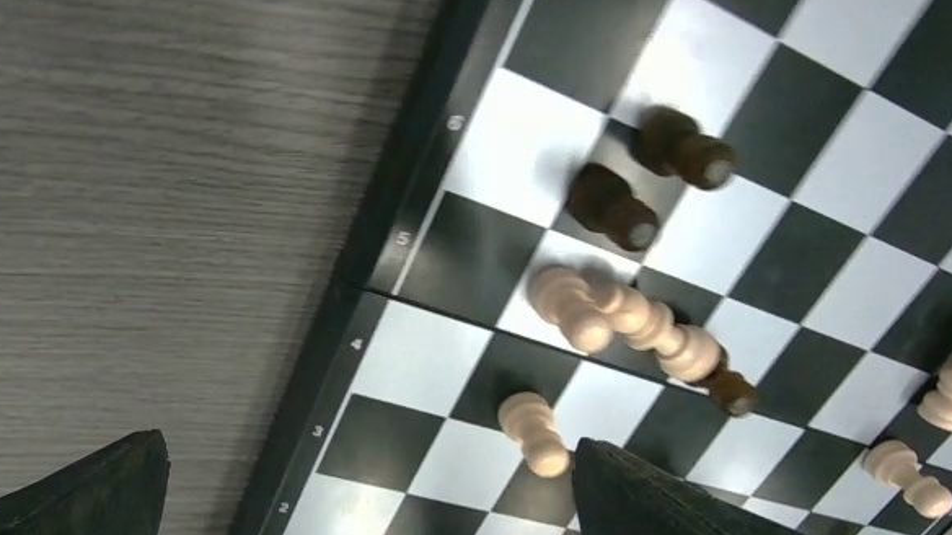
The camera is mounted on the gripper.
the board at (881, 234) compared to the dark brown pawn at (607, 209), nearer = The dark brown pawn.
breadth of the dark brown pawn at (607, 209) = 1.3 cm.
